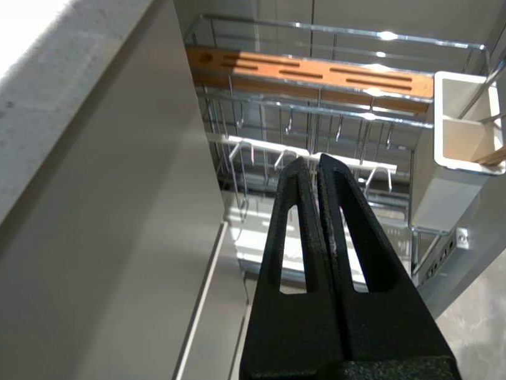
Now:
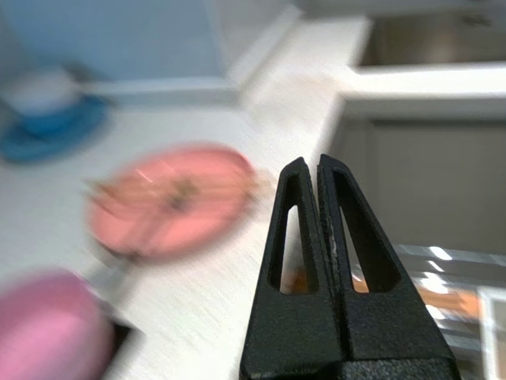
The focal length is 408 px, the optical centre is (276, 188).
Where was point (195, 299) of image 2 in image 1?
out of view
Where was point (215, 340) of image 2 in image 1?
out of view
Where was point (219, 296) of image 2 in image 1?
out of view
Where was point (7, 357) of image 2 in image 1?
out of view
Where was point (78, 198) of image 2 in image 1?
out of view
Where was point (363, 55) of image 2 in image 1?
out of view
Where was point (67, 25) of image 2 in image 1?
out of view
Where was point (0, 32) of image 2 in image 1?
out of view
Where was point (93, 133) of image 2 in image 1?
out of view
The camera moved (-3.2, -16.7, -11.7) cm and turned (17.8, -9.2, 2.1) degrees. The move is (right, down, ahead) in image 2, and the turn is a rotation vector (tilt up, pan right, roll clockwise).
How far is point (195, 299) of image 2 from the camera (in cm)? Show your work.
Same point in image 1: out of view, so can't triangulate
Depth ~ 38.8 cm
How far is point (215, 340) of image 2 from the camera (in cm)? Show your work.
Same point in image 1: out of view, so can't triangulate
Depth ~ 35.0 cm
